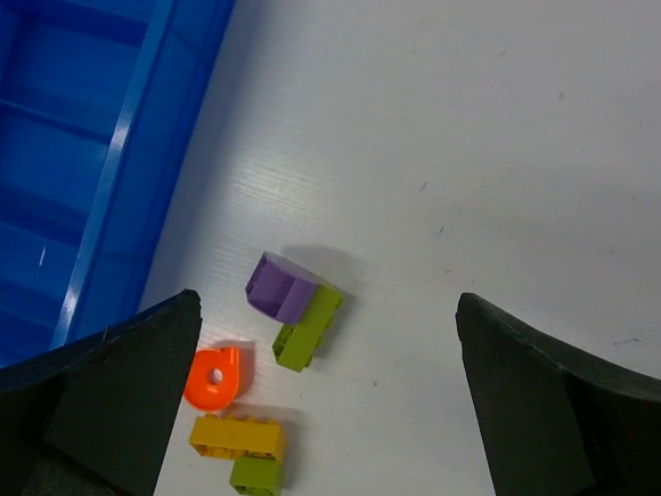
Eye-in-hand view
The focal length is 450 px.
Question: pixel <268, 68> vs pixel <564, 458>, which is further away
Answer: pixel <268, 68>

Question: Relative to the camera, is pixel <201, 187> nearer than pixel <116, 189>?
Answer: no

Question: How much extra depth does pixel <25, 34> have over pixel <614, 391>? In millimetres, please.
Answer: about 320mm

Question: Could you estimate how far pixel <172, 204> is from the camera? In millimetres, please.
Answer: about 365mm

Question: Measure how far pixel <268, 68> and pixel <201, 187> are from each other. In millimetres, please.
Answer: about 109mm

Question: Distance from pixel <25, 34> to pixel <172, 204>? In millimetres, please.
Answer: about 200mm

